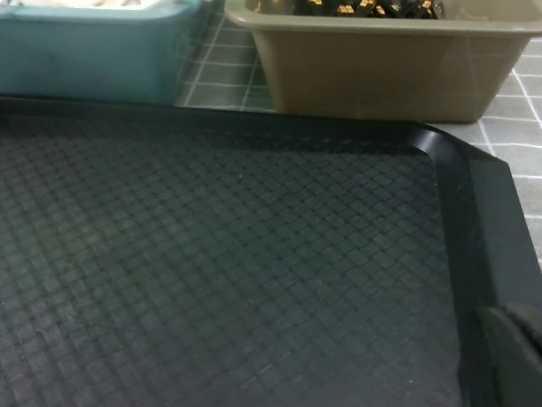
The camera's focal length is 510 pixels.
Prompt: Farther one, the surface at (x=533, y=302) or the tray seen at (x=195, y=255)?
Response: It's the tray seen at (x=195, y=255).

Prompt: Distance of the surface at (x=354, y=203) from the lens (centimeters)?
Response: It's roughly 33.8 cm from the lens.

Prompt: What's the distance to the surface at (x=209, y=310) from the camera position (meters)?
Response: Its depth is about 0.279 m.

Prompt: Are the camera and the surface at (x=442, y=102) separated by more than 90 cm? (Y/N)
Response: N

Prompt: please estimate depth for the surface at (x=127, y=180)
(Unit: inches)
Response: 14.3 in or so.

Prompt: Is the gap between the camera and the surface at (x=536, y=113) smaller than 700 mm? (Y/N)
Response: Y

